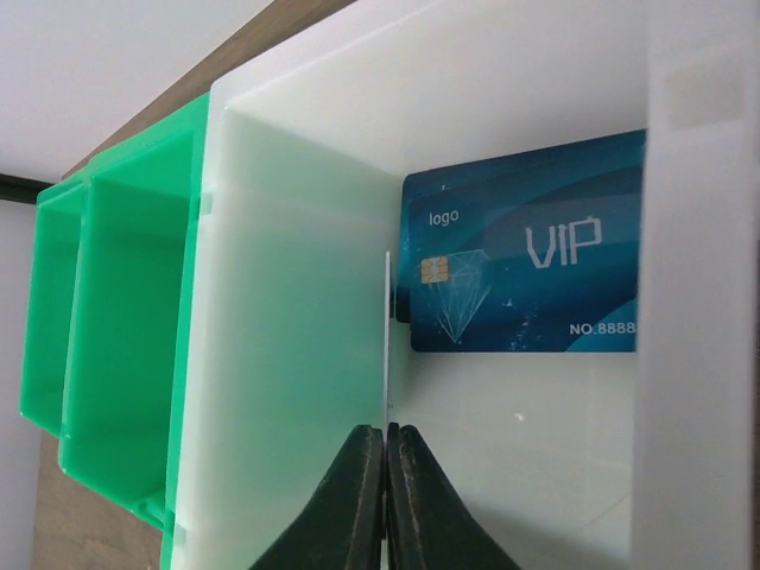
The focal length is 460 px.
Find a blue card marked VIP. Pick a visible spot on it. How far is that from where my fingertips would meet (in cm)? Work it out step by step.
Where the fingertips would meet: at (385, 452), depth ≈ 9.5 cm
Blue card marked VIP: at (518, 260), depth ≈ 13.7 cm
Ahead = object depth - fingertip depth = 13.7 - 9.5 = 4.2 cm
Right of the fingertips ≈ 4.0 cm
Down from the fingertips ≈ -4.2 cm
Distance = sqrt(ahead^2 + right^2 + down^2) = sqrt(4.2^2 + 4.0^2 + (-4.2)^2) = 7.2 cm
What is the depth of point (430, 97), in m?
0.115
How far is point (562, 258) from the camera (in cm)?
12.9
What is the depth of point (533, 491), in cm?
13.7
